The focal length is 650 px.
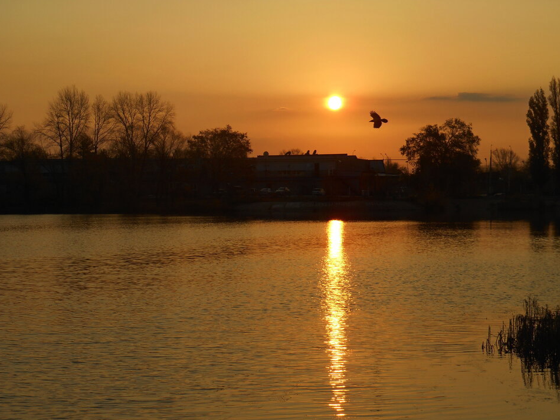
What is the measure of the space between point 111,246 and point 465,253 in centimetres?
2127

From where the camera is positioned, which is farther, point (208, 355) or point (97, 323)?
point (97, 323)

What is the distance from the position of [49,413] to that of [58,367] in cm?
268

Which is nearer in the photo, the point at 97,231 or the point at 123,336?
the point at 123,336

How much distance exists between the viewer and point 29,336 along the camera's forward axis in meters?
15.2

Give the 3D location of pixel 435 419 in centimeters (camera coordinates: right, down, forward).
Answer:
(229, 308, 947)

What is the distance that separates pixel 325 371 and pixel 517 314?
7.25 meters

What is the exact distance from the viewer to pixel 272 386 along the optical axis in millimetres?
11201

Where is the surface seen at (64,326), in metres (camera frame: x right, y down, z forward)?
(-5.46, 2.95, 16.35)

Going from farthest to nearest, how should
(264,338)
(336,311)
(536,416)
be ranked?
1. (336,311)
2. (264,338)
3. (536,416)

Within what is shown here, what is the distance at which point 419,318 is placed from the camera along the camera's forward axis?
1686 cm

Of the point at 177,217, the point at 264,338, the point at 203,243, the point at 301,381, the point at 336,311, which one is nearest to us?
the point at 301,381

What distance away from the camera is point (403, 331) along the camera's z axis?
50.7 ft

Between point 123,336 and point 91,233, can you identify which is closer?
point 123,336

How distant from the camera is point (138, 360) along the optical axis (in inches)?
513

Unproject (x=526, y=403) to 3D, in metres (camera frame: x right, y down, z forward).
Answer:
(3.90, 3.06, 10.19)

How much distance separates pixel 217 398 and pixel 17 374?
404 centimetres

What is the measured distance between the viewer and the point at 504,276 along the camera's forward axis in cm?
2493

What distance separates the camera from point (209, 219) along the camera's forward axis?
7329 centimetres

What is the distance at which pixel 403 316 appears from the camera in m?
17.2

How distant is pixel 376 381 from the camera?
37.4 ft

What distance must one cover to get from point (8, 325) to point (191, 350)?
18.8ft

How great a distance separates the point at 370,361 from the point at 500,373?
96.3 inches
